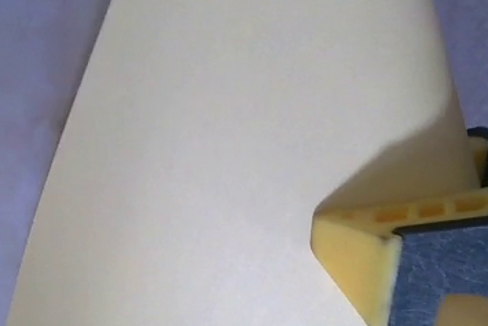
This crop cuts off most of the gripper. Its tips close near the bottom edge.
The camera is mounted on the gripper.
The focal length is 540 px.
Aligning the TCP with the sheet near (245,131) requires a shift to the right.
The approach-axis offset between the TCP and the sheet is 0.10 meters.
